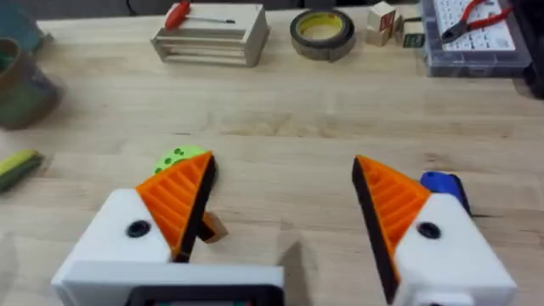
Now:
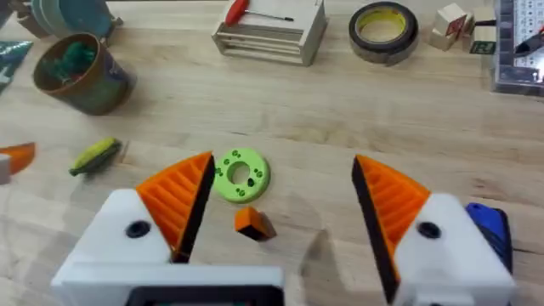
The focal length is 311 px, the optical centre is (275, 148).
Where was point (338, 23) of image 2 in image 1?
[280, 29]
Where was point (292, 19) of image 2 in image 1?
[234, 22]
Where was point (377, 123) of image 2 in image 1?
[326, 112]
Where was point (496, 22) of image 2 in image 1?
[422, 18]
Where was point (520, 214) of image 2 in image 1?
[472, 182]
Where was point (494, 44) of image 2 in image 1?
[423, 36]
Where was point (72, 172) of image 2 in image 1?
out of view
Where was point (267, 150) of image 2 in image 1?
[213, 147]
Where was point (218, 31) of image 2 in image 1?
[158, 36]
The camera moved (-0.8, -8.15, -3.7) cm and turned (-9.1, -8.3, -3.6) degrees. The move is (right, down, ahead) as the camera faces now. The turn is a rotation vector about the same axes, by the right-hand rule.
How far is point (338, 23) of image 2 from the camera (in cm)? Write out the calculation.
Same point in image 1: (280, 29)
Lens distortion: small
Corrected for the turn = (280, 29) rotated by (9.1, 8.3, 3.6) degrees = (338, -32)
Parallax in y = -32 - 23 = -55 px
Pixels from centre = -32 - 148 = -180 px
Depth = (focal length · move down - pixels from centre · move ahead) / parallax = (311 · (-8.15) - (-180) · (-3.7)) / (-55) = (-2534.65 - 666) / (-55) = -3200.65 / (-55) = 58.2 cm
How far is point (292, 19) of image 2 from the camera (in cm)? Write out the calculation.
Same point in image 1: (234, 22)
Lens distortion: small
Corrected for the turn = (234, 22) rotated by (9.1, 8.3, 3.6) degrees = (288, -40)
Parallax in y = -40 - 19 = -59 px
Pixels from centre = -40 - 148 = -188 px
Depth = (focal length · move down - pixels from centre · move ahead) / parallax = (311 · (-8.15) - (-188) · (-3.7)) / (-59) = (-2534.65 - 695.6) / (-59) = -3230.25 / (-59) = 54.8 cm
